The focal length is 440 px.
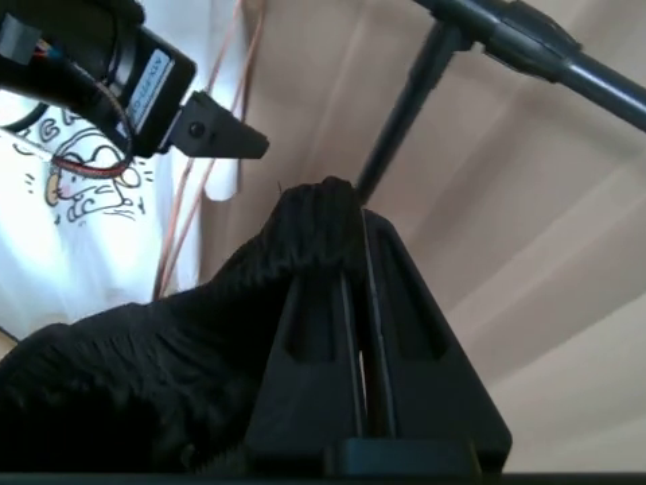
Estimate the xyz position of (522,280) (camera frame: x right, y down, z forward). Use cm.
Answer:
(28.7, 5.5, 63.3)

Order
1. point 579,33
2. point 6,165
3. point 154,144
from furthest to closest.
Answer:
1. point 6,165
2. point 579,33
3. point 154,144

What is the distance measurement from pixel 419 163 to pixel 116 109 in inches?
16.67

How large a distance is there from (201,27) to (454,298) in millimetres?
545

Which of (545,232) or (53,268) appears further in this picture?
(53,268)

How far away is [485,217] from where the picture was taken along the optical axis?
605 millimetres

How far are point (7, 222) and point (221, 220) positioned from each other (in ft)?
1.095

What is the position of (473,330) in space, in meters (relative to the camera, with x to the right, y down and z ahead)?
(0.256, 0.150, 0.753)

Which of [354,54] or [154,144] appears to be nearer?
[154,144]

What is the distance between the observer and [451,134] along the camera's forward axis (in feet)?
1.782

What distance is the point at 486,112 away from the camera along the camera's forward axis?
50.8 centimetres

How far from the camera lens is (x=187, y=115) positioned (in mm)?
246

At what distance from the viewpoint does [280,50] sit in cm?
57.8

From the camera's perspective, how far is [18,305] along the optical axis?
2.569 ft

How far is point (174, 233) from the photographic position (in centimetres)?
77.0

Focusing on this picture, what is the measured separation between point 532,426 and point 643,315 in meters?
0.395

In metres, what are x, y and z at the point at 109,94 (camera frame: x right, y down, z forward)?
(-0.119, -0.082, 0.238)

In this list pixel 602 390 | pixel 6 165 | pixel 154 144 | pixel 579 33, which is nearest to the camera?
pixel 154 144

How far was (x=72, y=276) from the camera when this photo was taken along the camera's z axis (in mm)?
769

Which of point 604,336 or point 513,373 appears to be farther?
point 513,373

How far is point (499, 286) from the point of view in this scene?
2.164 feet

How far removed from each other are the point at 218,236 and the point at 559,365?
642 mm

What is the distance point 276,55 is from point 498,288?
467mm
